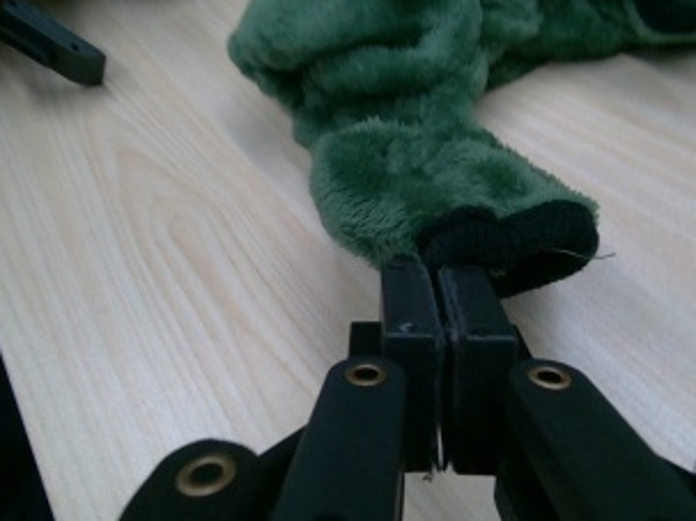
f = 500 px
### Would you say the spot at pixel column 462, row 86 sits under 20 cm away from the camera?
yes

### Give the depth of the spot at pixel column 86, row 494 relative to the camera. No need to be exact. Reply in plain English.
The image puts the spot at pixel column 86, row 494 at a depth of 14 cm.

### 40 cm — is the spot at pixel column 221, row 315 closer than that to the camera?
yes

